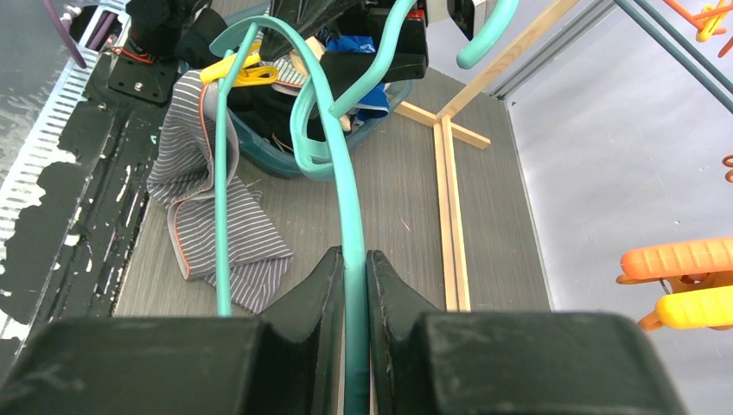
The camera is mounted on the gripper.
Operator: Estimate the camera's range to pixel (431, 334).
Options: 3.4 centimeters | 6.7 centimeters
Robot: 3.4 centimeters
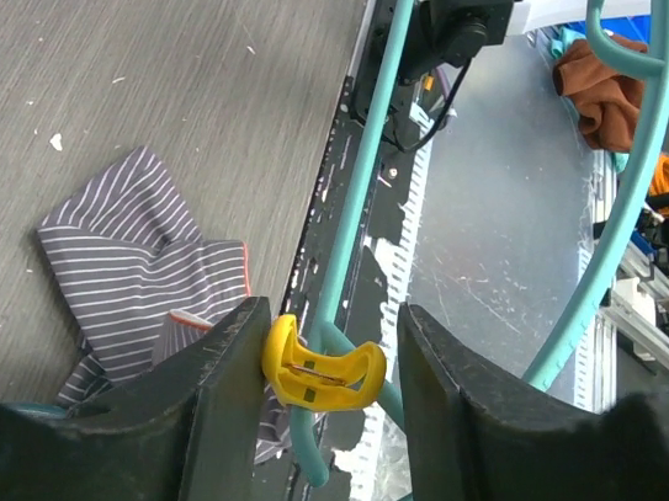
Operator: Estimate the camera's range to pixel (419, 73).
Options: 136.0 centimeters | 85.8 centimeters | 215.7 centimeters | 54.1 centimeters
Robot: 54.1 centimeters
